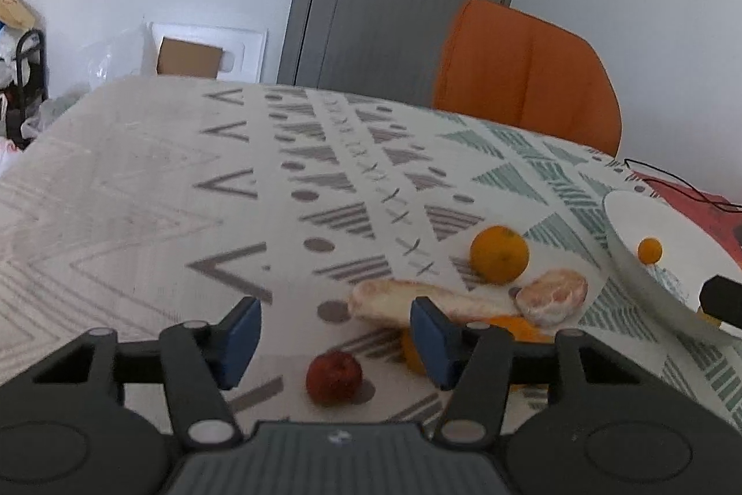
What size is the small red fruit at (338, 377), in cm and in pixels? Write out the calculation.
Actual size: about 2.3 cm
Edges: (305, 377), (362, 377)
Size in the image = 362 - 305 = 57 px
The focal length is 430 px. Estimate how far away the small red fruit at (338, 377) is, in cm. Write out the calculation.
Distance = focal length * actual size / size in the image = 430 * 2.3 / 57 = 17.4 cm
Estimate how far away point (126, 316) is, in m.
0.176
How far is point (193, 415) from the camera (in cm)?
6.3
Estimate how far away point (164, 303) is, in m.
0.189
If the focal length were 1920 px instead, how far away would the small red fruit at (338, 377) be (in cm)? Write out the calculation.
Distance = focal length * actual size / size in the image = 1920 * 2.3 / 57 = 77.5 cm
